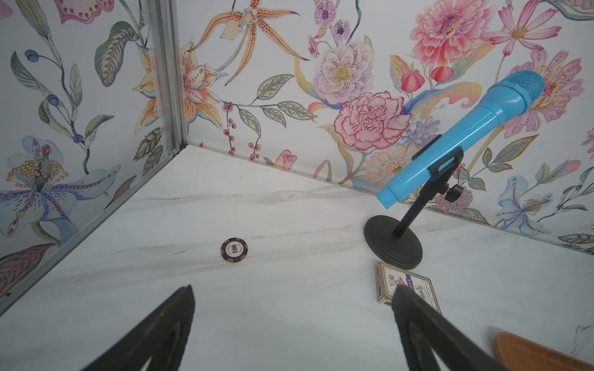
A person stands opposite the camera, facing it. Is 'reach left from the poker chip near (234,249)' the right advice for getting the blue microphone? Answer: Yes.
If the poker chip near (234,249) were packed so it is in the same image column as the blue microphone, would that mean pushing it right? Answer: Yes.
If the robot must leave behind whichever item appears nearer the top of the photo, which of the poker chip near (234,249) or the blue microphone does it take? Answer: The poker chip.
